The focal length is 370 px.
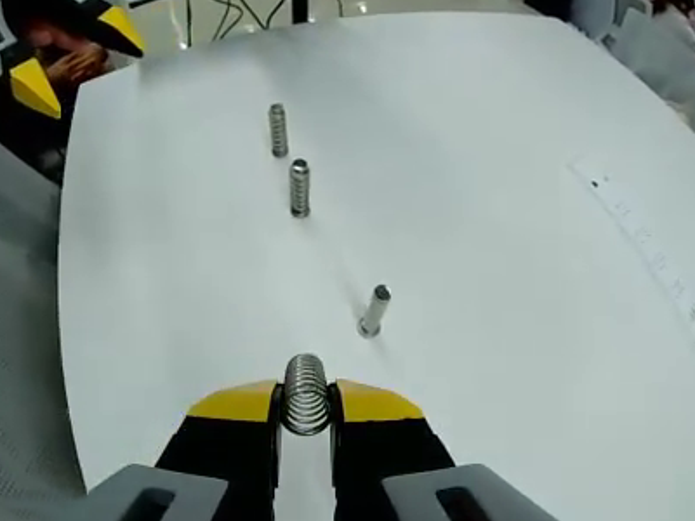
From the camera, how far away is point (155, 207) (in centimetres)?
30.6

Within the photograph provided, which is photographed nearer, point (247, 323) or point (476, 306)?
point (247, 323)

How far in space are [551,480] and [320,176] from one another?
0.335 m

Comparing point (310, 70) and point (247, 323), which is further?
point (310, 70)

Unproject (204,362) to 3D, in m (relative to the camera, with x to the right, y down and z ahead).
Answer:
(-0.099, 0.074, 0.240)

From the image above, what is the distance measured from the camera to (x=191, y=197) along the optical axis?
316 millimetres

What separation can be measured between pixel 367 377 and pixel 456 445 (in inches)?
3.20

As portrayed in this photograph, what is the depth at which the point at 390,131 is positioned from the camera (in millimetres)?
388

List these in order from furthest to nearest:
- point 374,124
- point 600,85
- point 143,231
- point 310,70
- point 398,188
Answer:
point 600,85 → point 310,70 → point 374,124 → point 398,188 → point 143,231

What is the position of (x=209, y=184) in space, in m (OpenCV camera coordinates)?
(-0.130, -0.071, 0.326)

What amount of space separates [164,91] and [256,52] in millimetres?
152

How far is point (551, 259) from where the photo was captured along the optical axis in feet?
1.034

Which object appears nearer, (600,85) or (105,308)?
(105,308)

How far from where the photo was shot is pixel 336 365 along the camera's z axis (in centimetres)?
25.0

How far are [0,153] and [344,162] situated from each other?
36.1cm

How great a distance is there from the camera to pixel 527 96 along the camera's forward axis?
472 mm

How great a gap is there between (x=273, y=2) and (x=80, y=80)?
237.1 centimetres

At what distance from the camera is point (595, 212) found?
1.168 feet

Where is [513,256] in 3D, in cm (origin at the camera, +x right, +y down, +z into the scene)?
(15.2, -0.1, 31.3)

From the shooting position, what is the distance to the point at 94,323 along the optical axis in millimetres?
241

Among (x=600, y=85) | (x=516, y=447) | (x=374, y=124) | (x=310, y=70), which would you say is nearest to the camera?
(x=516, y=447)

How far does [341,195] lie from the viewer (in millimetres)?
332

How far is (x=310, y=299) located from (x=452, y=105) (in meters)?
0.321
